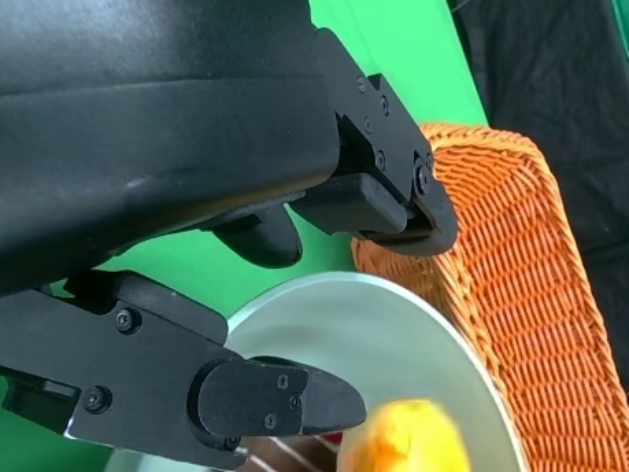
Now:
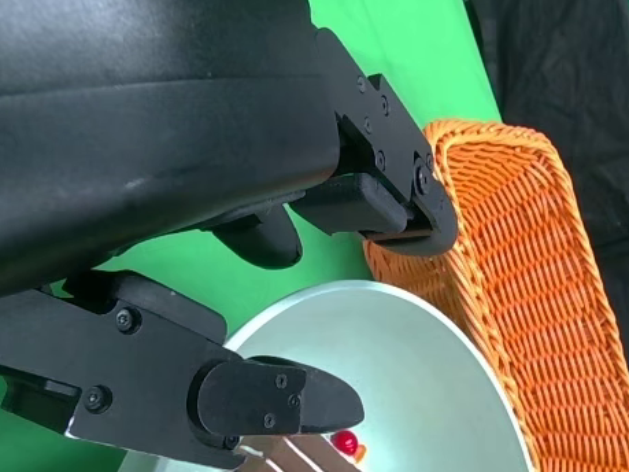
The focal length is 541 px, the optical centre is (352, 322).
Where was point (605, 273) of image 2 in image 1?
[592, 276]
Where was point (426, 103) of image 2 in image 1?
[414, 109]
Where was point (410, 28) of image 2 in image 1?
[398, 35]
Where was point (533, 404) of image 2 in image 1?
[523, 406]
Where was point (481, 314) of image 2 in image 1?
[469, 315]
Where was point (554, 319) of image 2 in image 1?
[542, 321]
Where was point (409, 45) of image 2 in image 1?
[396, 53]
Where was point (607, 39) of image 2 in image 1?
[593, 48]
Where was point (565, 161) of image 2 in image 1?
[552, 166]
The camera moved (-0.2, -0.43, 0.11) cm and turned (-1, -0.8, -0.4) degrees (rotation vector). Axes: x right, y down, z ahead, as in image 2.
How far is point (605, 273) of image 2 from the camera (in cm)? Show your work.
In image 1: (592, 276)
Lens distortion: small
Corrected for the turn = (592, 276) rotated by (1, 0.8, 0.4) degrees = (602, 268)
Disparity in y = 268 - 273 = -5 px, too small to triangulate
Depth by eye ≈ 88.2 cm
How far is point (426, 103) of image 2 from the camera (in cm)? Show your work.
In image 1: (414, 109)
Lens distortion: small
Corrected for the turn = (414, 109) rotated by (1, 0.8, 0.4) degrees = (424, 98)
Disparity in y = 98 - 103 = -5 px, too small to triangulate
Depth by eye ≈ 45.9 cm
